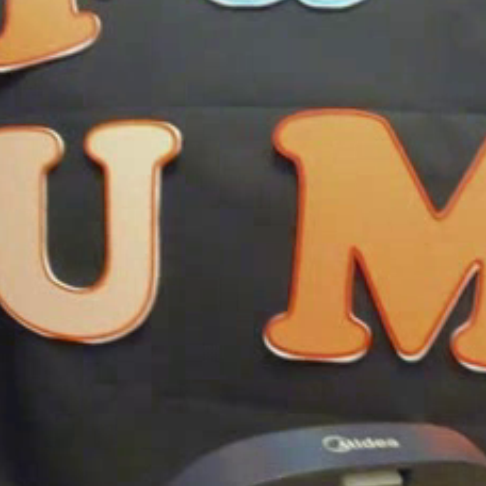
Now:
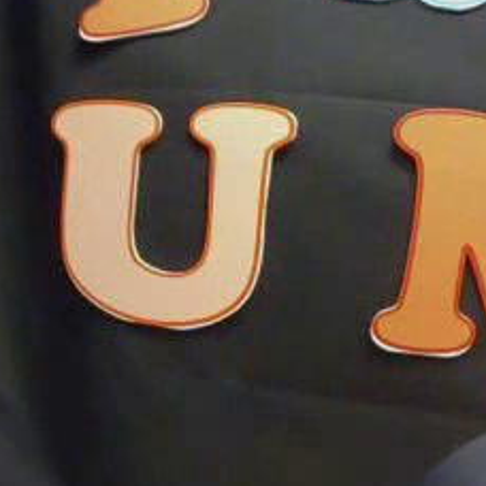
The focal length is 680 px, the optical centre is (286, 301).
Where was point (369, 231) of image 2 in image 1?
[260, 238]
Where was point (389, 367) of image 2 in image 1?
[289, 374]
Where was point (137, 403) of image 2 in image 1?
[65, 415]
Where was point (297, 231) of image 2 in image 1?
[193, 242]
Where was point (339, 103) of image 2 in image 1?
[226, 112]
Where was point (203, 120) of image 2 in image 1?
[97, 140]
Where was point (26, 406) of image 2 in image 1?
out of view
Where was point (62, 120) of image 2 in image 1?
out of view
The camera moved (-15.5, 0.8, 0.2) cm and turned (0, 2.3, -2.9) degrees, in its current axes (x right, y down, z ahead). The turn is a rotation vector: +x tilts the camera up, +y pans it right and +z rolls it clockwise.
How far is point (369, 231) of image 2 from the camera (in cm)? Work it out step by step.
Match in image 1: (260, 238)
Lens distortion: too large to triangulate
Depth ≈ 79.1 cm
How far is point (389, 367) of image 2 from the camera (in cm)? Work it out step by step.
Match in image 1: (289, 374)
Lens distortion: too large to triangulate
Depth ≈ 80.7 cm
